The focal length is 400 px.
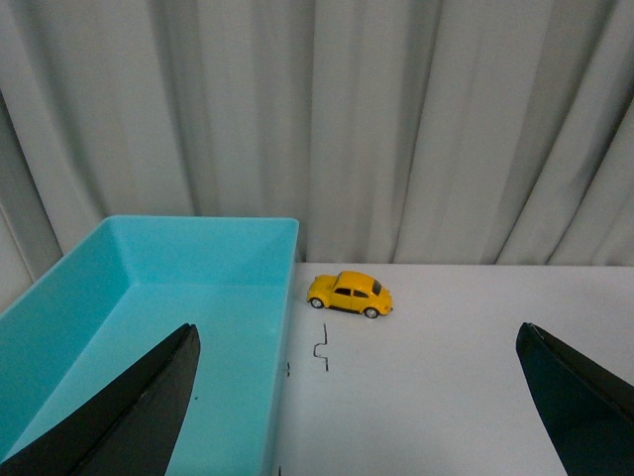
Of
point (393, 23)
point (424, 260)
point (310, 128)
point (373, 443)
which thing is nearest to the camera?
point (373, 443)

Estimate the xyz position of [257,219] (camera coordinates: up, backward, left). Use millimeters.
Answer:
(29, -484, 73)

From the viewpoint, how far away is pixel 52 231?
0.566m

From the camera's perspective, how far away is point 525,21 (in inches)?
15.62

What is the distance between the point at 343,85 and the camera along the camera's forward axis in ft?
1.452

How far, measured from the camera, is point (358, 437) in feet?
1.168

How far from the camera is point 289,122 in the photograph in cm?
48.0

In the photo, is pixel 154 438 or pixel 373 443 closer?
pixel 154 438

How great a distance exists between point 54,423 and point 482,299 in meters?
0.496

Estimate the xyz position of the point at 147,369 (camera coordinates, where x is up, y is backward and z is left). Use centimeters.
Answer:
(-2.5, -8.0, 3.4)

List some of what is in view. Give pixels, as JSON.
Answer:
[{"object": "turquoise bin", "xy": [214, 249]}]

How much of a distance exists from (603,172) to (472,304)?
23.6 centimetres

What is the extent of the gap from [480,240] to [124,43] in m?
0.509

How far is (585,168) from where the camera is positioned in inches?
19.80

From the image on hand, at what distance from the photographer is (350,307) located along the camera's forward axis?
482 millimetres

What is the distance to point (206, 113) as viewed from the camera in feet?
1.556

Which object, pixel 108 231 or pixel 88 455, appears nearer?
pixel 88 455

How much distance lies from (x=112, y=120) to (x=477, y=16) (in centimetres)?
42.2
